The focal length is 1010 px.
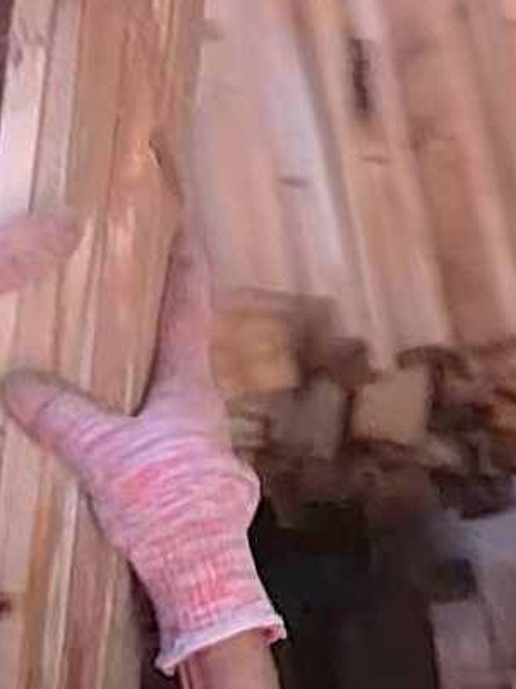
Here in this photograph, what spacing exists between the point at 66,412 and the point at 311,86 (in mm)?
451

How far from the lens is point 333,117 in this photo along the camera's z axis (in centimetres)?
79.5

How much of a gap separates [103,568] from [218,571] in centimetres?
6.1

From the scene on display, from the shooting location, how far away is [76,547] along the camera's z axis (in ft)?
1.475

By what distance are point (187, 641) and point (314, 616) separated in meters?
0.948

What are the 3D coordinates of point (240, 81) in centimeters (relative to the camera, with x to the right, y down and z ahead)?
(-1.3, -20.6, 77.7)

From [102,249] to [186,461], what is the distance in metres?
0.099

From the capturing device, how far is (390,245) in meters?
0.773

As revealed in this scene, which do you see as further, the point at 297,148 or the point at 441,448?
the point at 441,448

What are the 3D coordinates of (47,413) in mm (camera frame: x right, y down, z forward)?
(-90, 29, 429)

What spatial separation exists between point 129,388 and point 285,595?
97.3cm

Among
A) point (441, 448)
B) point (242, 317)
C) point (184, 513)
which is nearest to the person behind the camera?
point (184, 513)

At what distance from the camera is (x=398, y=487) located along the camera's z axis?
1.087 metres

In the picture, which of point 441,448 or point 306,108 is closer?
point 306,108

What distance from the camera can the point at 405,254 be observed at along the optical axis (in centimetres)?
77.5

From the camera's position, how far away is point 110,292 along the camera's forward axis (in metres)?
0.443

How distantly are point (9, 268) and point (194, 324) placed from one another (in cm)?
8.7

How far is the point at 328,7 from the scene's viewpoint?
31.65 inches

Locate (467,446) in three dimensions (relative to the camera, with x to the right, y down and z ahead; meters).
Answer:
(0.221, 0.107, 1.071)

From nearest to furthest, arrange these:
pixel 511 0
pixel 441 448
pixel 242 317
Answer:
1. pixel 242 317
2. pixel 511 0
3. pixel 441 448

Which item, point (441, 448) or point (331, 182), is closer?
point (331, 182)

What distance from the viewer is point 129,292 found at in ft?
1.465

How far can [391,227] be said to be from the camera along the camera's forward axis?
2.563 feet
